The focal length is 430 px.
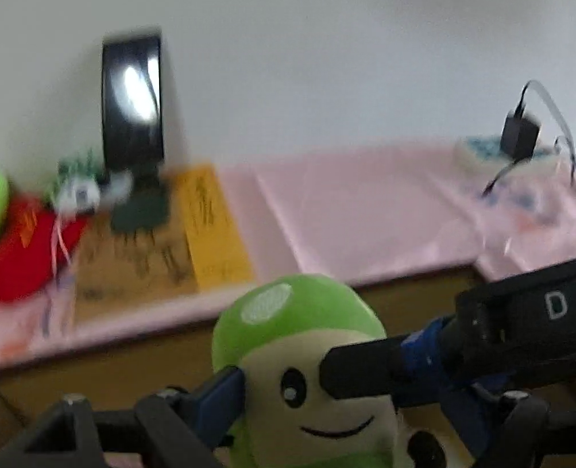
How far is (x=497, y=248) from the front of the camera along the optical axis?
42.9cm

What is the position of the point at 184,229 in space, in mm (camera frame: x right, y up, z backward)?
(-110, 6, -445)

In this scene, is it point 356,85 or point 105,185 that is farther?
point 356,85

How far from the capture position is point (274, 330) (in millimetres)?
138

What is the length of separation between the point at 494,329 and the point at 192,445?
0.066 m

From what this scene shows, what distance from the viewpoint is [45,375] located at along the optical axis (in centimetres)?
19.7

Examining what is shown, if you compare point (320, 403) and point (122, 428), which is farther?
point (320, 403)

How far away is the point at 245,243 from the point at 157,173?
0.558 ft

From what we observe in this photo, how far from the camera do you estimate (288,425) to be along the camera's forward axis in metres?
0.126

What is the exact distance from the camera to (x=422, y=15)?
0.517 meters

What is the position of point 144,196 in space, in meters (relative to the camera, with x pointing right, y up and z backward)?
(-0.171, 0.046, -0.489)

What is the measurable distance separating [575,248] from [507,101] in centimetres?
32.1

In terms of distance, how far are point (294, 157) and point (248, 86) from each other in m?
0.124

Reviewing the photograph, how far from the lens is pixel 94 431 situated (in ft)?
0.247

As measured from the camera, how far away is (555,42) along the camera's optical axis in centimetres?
58.4

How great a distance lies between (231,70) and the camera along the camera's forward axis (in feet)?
1.643

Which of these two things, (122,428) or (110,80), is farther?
(110,80)

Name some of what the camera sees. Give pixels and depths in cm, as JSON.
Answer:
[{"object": "red plush", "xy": [30, 255], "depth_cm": 37.9}, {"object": "black stand", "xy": [132, 99], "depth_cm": 43.6}, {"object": "pink cloth", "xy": [368, 208], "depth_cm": 49.1}, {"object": "green mushroom-cap plush", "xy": [305, 347], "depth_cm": 13.3}, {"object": "charger", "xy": [511, 146], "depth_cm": 53.6}, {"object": "open cardboard box", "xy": [397, 283], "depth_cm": 24.4}]
